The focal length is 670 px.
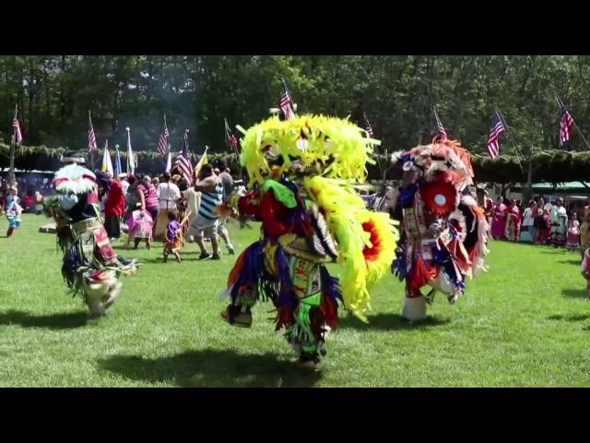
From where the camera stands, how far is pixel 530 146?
3819cm

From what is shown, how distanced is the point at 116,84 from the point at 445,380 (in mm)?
45756

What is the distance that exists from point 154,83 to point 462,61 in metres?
21.4

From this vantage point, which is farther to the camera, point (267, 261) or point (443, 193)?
point (443, 193)

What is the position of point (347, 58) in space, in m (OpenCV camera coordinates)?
(3.42, -10.67, 44.19)

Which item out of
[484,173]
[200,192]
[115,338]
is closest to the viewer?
[115,338]

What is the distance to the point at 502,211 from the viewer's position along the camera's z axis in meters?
22.8

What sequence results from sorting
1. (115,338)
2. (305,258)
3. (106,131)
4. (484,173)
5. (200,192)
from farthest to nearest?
(106,131) > (484,173) > (200,192) > (115,338) > (305,258)

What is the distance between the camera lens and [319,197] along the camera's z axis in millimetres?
5316

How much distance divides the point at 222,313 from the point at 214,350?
0.62m

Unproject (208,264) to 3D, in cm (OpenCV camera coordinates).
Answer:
(-151, 75, 1182)

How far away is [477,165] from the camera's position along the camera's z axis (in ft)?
91.2

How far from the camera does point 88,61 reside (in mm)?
47781

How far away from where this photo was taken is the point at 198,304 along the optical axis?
820 centimetres

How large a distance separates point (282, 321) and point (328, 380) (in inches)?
23.7

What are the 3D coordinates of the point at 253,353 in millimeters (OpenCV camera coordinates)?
(-373, 1195, 6129)

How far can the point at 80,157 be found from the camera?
739 centimetres

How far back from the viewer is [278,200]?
5199 millimetres

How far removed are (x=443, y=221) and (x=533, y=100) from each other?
3896 centimetres

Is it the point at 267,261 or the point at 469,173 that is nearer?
the point at 267,261

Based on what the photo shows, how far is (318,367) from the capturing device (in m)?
5.63

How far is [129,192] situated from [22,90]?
120ft

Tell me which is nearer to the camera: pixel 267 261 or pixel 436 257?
pixel 267 261
